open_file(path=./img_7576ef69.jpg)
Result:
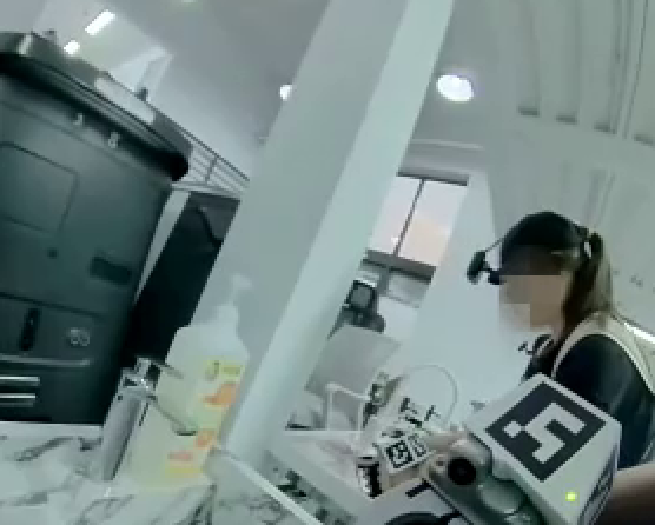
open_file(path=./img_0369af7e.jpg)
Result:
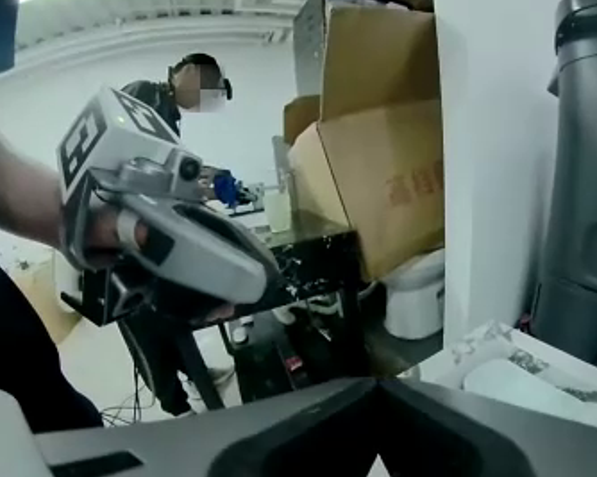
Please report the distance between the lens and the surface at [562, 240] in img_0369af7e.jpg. about 381 millimetres
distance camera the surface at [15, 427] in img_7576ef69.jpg about 270 millimetres
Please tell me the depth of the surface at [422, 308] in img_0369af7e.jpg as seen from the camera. about 977 millimetres
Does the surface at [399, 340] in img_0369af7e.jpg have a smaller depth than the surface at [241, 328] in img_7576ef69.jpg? no
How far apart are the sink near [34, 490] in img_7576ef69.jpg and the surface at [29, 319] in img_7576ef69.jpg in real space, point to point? about 392 millimetres
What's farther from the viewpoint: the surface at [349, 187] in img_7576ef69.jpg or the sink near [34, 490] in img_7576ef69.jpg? the surface at [349, 187] in img_7576ef69.jpg
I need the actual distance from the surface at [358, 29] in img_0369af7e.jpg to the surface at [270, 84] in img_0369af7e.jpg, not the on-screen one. about 2861 millimetres
